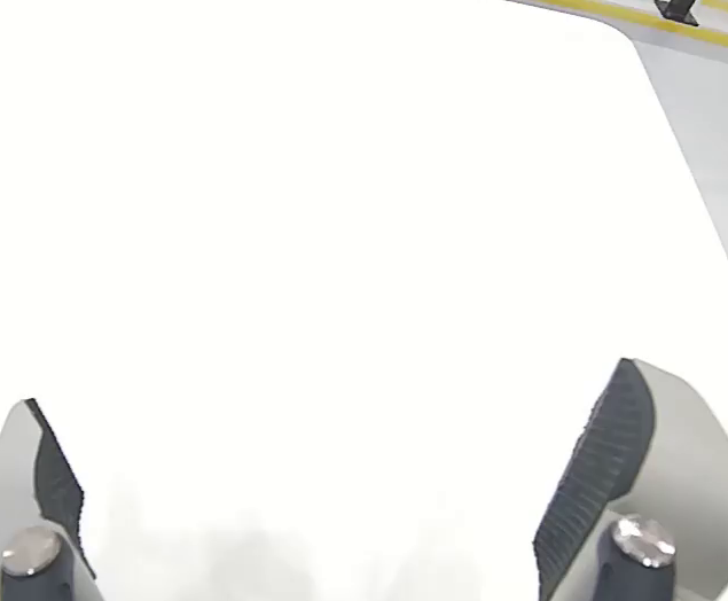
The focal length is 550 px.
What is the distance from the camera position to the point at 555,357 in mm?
249

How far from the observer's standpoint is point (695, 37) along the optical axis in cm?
208.8

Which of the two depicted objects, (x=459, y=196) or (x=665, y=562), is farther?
(x=459, y=196)

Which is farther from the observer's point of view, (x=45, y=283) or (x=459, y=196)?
(x=459, y=196)

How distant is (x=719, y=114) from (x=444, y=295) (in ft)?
6.351

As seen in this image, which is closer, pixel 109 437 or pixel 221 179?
pixel 109 437

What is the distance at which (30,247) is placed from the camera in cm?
24.1

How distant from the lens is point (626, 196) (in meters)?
0.330

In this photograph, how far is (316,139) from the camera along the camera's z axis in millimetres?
316

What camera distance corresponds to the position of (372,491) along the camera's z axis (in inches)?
7.80

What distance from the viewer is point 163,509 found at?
0.600 feet

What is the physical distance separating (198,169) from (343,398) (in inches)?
5.81

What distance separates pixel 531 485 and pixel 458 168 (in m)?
0.183

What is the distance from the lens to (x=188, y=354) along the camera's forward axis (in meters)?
0.221

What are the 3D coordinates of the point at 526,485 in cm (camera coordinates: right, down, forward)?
(6.2, 7.2, 20.9)

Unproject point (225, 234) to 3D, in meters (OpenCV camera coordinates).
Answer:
(-0.066, -0.030, 0.263)

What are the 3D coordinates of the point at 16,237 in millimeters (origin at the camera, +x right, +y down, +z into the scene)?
(-156, -27, 243)

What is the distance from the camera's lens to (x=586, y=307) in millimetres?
270

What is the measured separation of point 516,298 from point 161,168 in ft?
0.621

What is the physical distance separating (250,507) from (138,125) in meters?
0.217

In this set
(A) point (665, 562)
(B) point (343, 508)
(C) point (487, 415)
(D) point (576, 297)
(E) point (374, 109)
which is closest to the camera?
(A) point (665, 562)

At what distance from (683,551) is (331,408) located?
0.153 m

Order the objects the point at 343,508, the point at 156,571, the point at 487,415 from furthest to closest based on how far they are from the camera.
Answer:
the point at 487,415
the point at 343,508
the point at 156,571
